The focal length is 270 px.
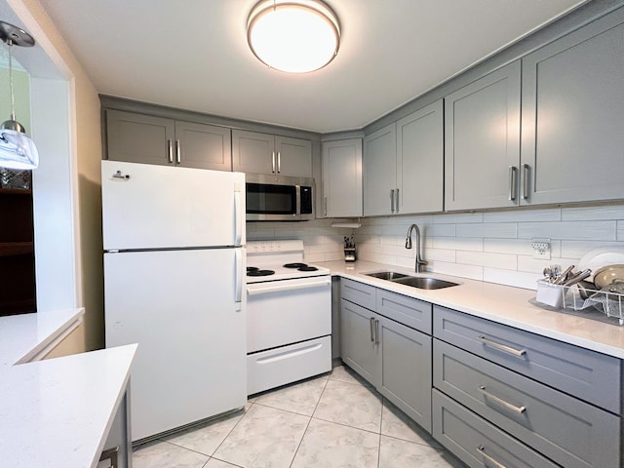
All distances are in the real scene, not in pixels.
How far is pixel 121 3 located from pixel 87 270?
4.45ft

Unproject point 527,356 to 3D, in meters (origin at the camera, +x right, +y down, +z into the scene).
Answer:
(0.87, 0.49, 1.08)

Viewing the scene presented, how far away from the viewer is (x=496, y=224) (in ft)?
5.90

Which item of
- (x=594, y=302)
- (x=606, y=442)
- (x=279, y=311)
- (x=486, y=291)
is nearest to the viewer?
(x=606, y=442)

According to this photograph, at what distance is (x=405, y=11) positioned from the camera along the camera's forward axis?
1.15 meters

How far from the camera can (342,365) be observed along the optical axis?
2.47m

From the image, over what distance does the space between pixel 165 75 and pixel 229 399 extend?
6.89 ft

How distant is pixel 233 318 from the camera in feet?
5.83

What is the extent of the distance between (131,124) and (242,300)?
1526 mm

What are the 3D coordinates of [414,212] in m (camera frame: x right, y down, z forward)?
(0.78, -0.17, 2.02)

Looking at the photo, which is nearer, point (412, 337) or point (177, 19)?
point (177, 19)

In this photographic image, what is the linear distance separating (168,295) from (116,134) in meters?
1.25

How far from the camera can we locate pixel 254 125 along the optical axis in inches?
93.5

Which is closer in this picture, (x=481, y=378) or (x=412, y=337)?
(x=481, y=378)

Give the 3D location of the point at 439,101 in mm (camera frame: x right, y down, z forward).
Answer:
(853, -885, 1792)

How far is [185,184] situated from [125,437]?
1.23m

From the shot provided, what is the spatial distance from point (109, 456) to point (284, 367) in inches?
55.9

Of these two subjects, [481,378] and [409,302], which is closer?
[481,378]

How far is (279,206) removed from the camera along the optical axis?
245cm

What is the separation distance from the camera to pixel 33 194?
1305 millimetres

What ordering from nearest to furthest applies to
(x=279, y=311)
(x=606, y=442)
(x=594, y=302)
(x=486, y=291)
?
1. (x=606, y=442)
2. (x=594, y=302)
3. (x=486, y=291)
4. (x=279, y=311)

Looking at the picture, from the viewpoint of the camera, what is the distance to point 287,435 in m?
1.65

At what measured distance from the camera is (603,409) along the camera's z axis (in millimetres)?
884
